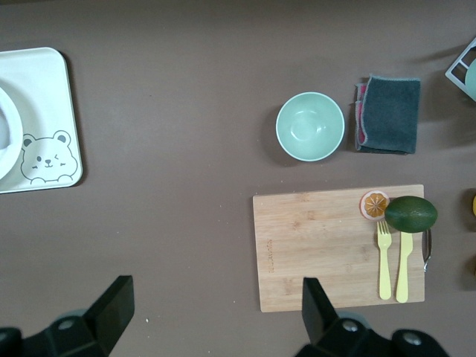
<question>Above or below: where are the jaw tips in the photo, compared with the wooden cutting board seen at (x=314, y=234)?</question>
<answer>Below.</answer>
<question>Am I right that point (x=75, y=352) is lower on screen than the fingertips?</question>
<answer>Yes.</answer>
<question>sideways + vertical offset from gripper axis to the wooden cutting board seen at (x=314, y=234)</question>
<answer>Right 16.1 cm, then down 9.3 cm.</answer>
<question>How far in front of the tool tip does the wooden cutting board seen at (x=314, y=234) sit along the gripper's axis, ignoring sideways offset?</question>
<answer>Around 38.6 cm.</answer>
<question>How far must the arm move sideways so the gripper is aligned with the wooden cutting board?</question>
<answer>Right 16.1 cm.</answer>
